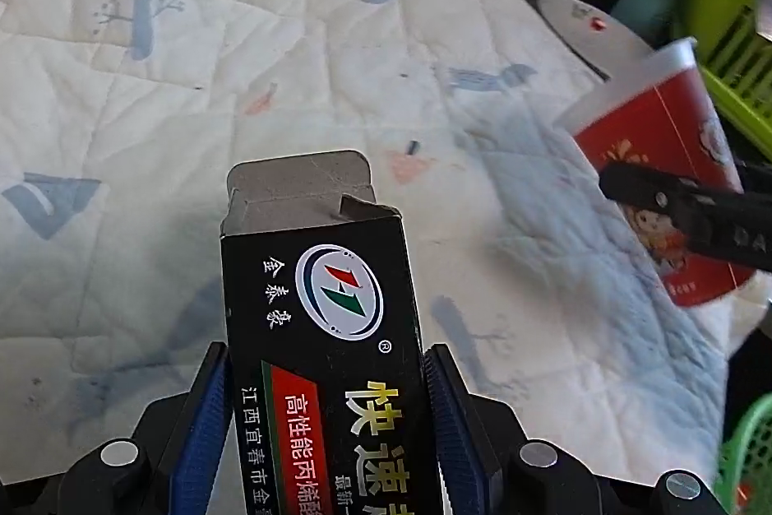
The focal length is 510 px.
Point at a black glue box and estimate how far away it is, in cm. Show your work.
Location: (335, 396)
Edges: (235, 419), (428, 391)
Size in the image = sqrt((428 - 235)**2 + (419 - 391)**2) = 195 px
Real size ~ 4.2 cm
Depth = focal length * real size / size in the image = 510 * 4.2 / 195 = 11.0 cm
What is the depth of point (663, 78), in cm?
17.9
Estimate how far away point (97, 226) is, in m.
0.212
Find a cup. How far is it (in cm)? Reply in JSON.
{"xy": [685, 132], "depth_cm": 18.1}
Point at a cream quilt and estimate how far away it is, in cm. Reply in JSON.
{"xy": [39, 26], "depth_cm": 22.1}
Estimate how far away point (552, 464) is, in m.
0.071
